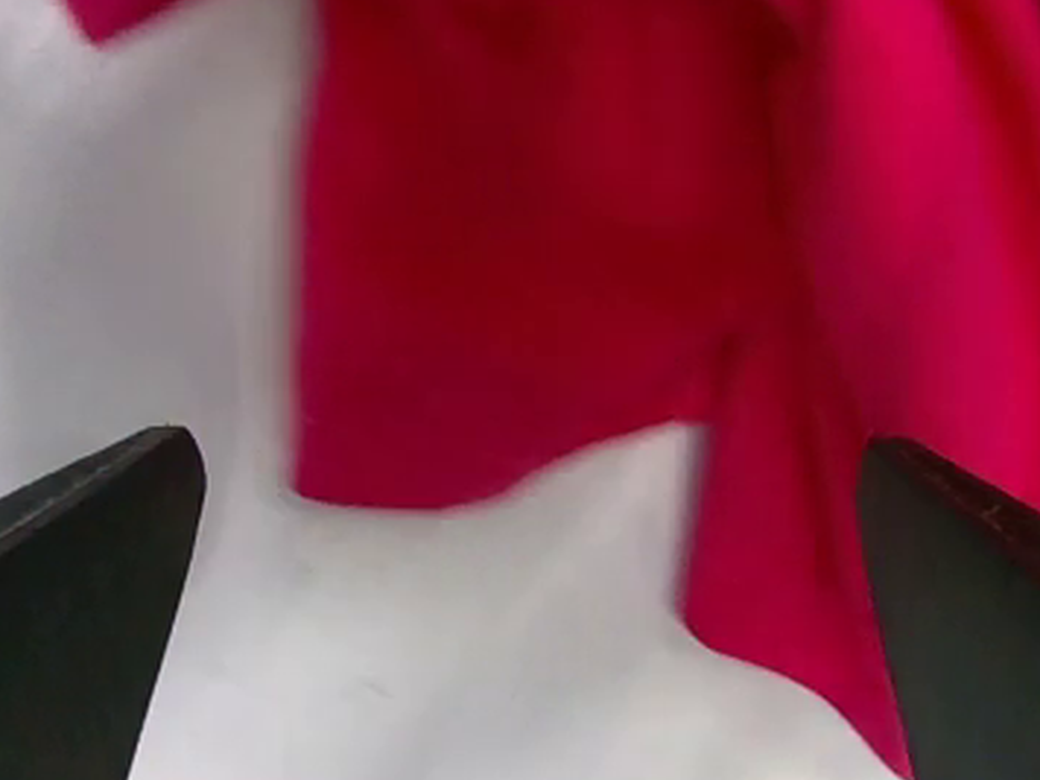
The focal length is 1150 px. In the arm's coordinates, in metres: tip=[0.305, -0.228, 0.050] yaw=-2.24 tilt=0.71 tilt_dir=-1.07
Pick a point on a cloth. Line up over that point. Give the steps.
Cloth: at (831, 68)
Where the gripper would land: (485, 407)
Offset right in the image ≈ 0.029 m
Offset up in the image ≈ 0.050 m
Image right, in the arm's axes = (cos(yaw), sin(yaw)) = (cos(-2.24), sin(-2.24)) = (-0.620, -0.784)
Image up, in the arm's axes = (-sin(yaw), cos(yaw)) = (0.784, -0.620)
Move = offset right · image right + offset up · image up = 0.029 · (-0.620, -0.784) + 0.050 · (0.784, -0.620) = (0.021, -0.054) m
Goal = tip + move = (0.305, -0.228) + (0.021, -0.054) = (0.326, -0.282) m
Length of the move = √(0.021² + (-0.054)²) = 0.058 m
Lined up before moving (within 0.02 m)? 0.058 ≥ 0.02, so no
